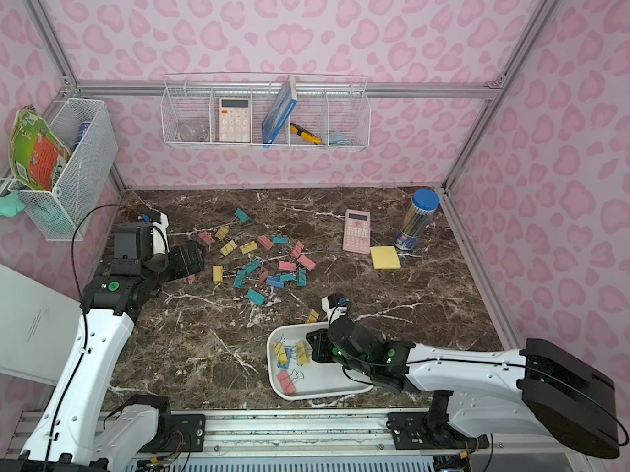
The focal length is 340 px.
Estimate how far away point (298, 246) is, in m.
1.048
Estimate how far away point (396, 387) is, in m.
0.599
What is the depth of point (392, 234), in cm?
109.2
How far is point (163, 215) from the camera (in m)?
0.715
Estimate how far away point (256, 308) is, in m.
0.938
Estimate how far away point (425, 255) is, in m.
1.048
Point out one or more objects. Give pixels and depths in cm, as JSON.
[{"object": "blue binder clip", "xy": [288, 351], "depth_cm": 84.3}, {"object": "pink calculator", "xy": [356, 232], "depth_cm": 108.2}, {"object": "pencil jar blue lid", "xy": [424, 203], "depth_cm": 91.3}, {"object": "yellow sticky note pad", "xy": [383, 258], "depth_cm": 103.5}]
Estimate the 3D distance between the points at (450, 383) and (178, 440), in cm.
55.6
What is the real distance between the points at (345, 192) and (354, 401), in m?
0.672
